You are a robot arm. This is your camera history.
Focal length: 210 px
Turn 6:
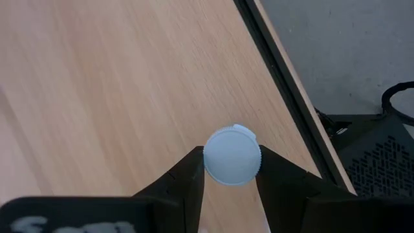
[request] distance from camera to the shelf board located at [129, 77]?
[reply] 161 mm.
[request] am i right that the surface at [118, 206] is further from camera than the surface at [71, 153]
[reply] Nope.
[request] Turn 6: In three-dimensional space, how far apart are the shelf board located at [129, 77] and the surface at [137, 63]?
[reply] 12 mm.
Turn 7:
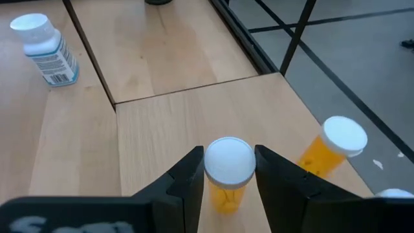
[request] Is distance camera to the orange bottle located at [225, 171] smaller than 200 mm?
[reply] Yep.
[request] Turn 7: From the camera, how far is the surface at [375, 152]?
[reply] 1191 mm.
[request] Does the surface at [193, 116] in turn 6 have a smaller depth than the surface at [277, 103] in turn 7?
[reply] Yep.
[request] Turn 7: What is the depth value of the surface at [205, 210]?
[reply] 159 mm.
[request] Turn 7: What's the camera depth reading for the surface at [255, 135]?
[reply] 201 mm.
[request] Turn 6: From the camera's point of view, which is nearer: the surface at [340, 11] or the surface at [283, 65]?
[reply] The surface at [283, 65].
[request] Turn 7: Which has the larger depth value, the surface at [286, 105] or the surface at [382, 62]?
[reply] The surface at [382, 62].
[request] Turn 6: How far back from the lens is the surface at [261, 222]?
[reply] 157 mm.
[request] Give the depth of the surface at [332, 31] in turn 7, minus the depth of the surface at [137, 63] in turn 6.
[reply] 1823 mm.
